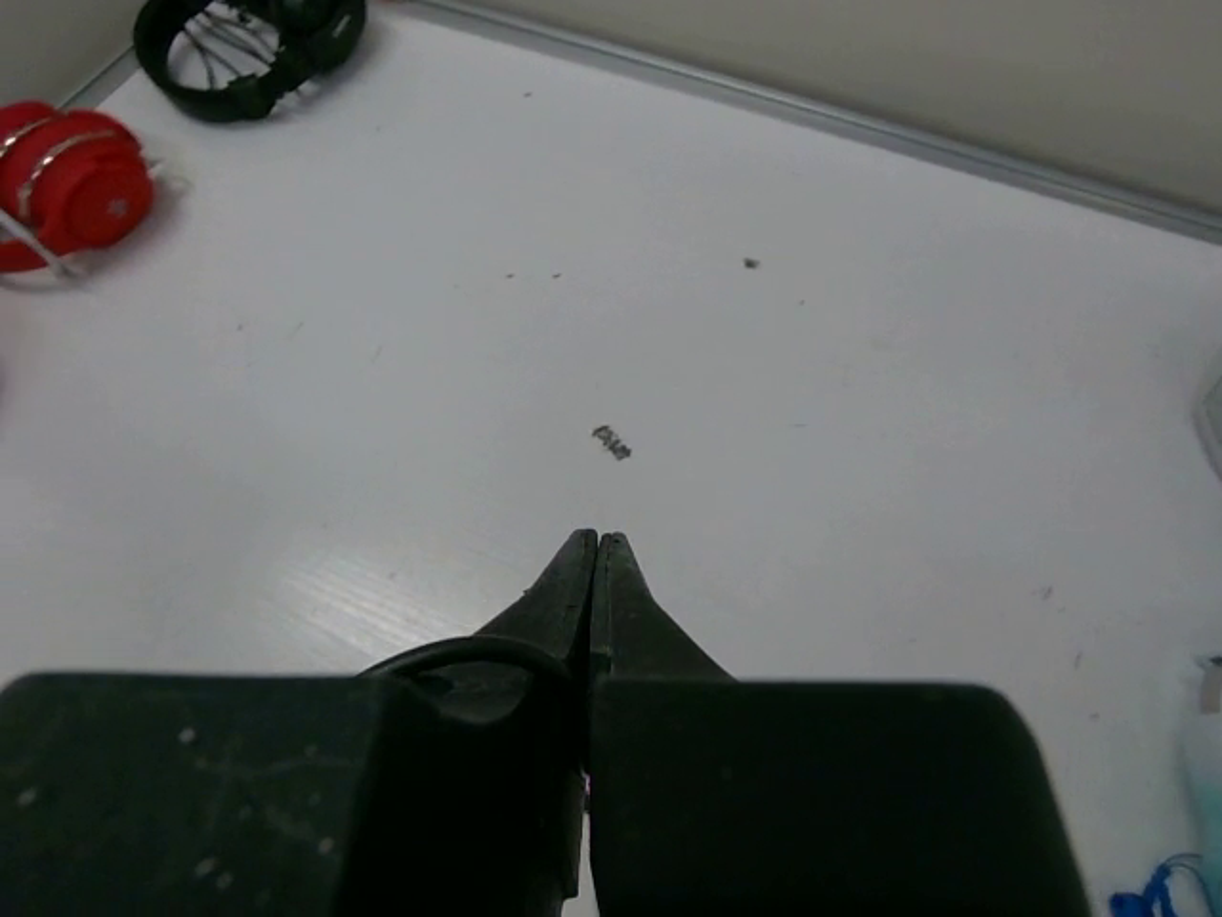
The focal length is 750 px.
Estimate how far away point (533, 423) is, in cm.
47.6
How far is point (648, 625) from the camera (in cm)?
9.5
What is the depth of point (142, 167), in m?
0.546
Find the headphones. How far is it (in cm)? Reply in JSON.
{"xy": [73, 170], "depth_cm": 50.2}
